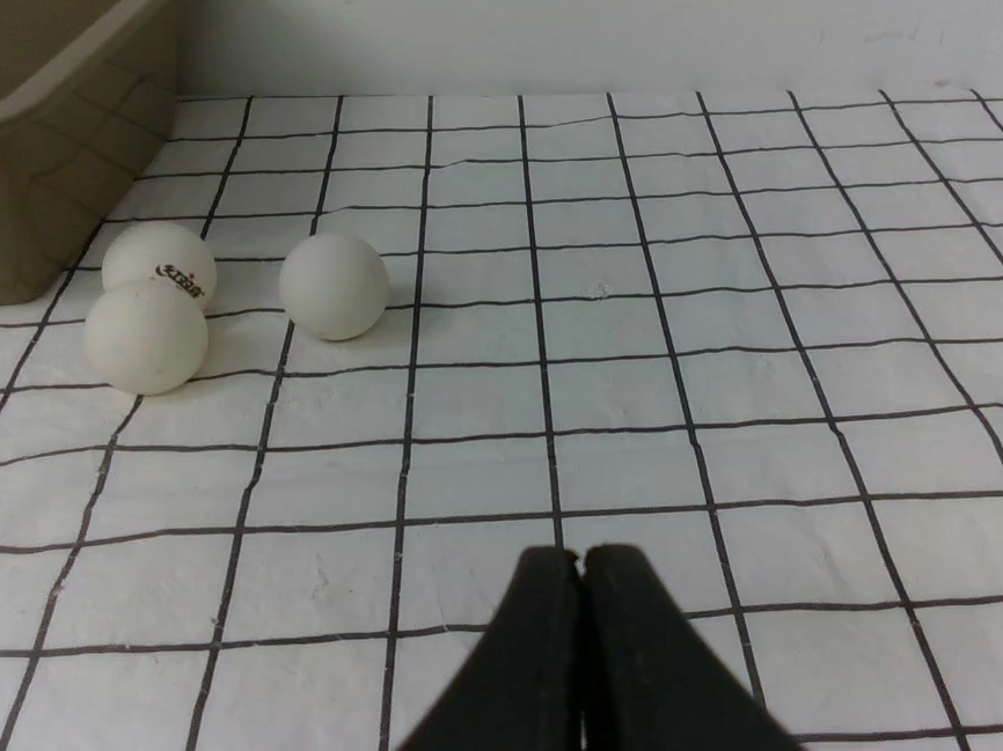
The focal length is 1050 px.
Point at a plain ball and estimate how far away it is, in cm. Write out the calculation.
Pixel: (146, 336)
Edges: (104, 295), (188, 379)
Apparent span = √((188 − 104)² + (379 − 295)²) = 119 px
True span ≈ 3.9 cm
Depth = focal length × true span ÷ apparent span = 1050 × 3.9 ÷ 119 = 34.4 cm
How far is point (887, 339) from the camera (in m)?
0.39
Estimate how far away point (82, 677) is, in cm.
27.8
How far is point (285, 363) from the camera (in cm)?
38.4
